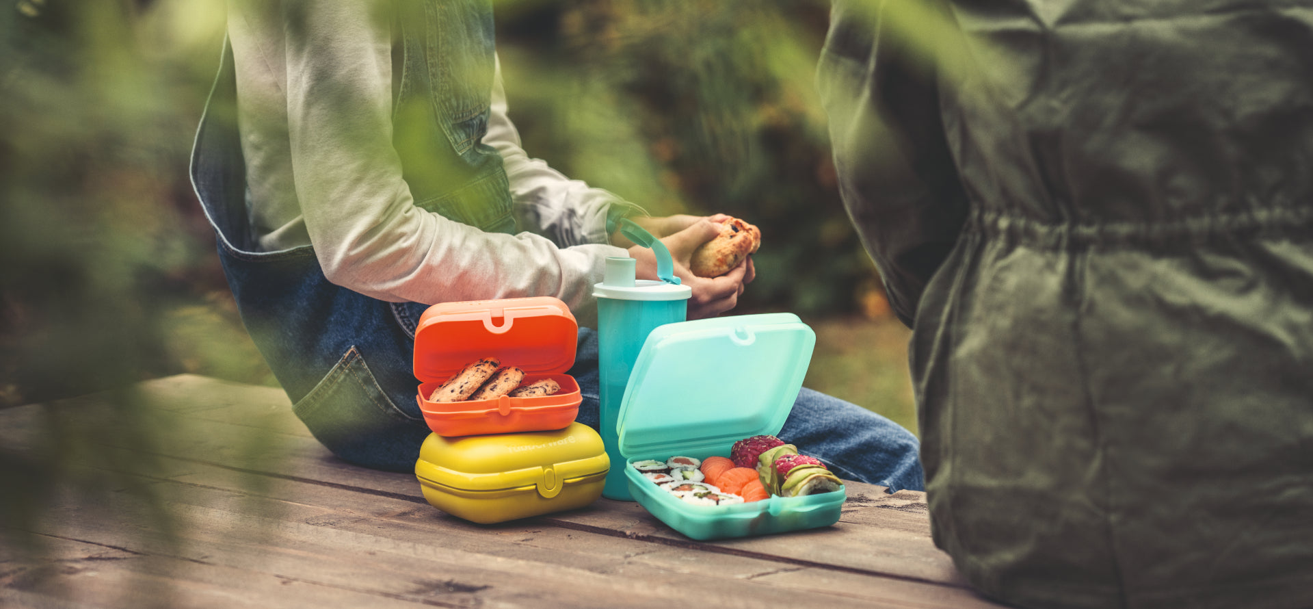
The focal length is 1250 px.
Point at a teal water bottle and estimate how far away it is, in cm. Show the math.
Pixel: (629, 334)
Edges: (603, 494), (647, 234)
Span in the image = sqrt((647 - 603)^2 + (494 - 234)^2) = 264 px
Actual span: about 21.6 cm
Distance = focal length * actual span / span in the image = 1250 * 21.6 / 264 = 102.3 cm
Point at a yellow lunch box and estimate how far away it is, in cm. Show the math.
Pixel: (512, 473)
Edges: (415, 477), (609, 466)
Span in the image = sqrt((609 - 415)^2 + (477 - 466)^2) = 194 px
Actual span: about 15.3 cm
Distance = focal length * actual span / span in the image = 1250 * 15.3 / 194 = 98.6 cm
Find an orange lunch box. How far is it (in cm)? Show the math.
Pixel: (509, 344)
Edges: (415, 365), (573, 361)
Span in the image = sqrt((573 - 415)^2 + (365 - 361)^2) = 158 px
Actual span: about 12.7 cm
Distance = focal length * actual span / span in the image = 1250 * 12.7 / 158 = 100.5 cm
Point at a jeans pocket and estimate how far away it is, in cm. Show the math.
Pixel: (360, 417)
Edges: (315, 384), (414, 462)
Span in the image = sqrt((414 - 315)^2 + (462 - 384)^2) = 126 px
Actual span: about 11.3 cm
Distance = focal length * actual span / span in the image = 1250 * 11.3 / 126 = 112.1 cm
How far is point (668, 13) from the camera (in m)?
0.486
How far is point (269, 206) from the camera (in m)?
1.104
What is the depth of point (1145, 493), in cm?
75.8
